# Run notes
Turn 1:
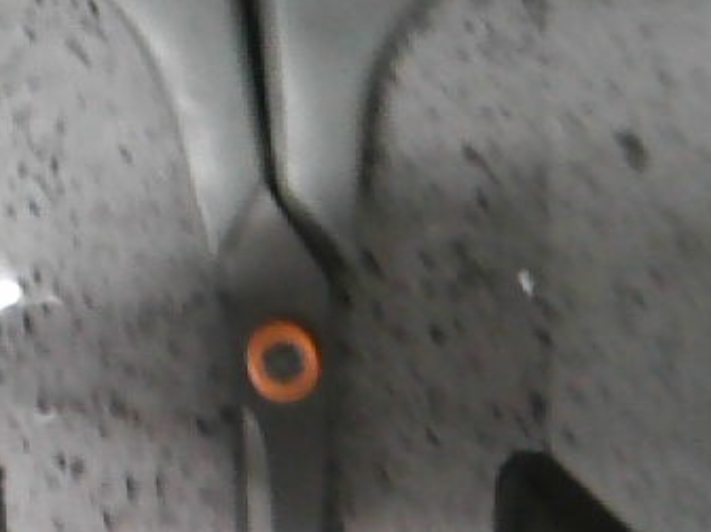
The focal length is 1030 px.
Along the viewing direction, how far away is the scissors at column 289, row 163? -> 156 millimeters
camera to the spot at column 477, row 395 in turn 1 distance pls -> 173 millimeters
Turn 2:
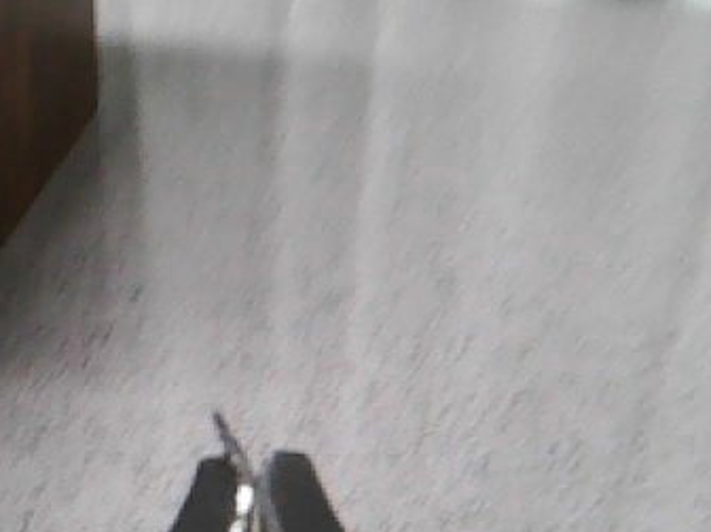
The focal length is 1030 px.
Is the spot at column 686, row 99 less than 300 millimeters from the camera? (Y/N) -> N
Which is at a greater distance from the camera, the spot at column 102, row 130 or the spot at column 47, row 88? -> the spot at column 102, row 130
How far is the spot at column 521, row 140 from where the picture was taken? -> 542 millimeters
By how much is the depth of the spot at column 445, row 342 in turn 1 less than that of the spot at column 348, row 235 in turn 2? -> 277 millimeters
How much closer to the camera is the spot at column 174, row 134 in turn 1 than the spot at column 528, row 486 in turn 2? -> 166 millimeters
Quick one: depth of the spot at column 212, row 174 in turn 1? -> 155 millimeters
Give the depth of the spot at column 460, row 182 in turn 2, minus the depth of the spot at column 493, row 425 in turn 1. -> 324 millimeters
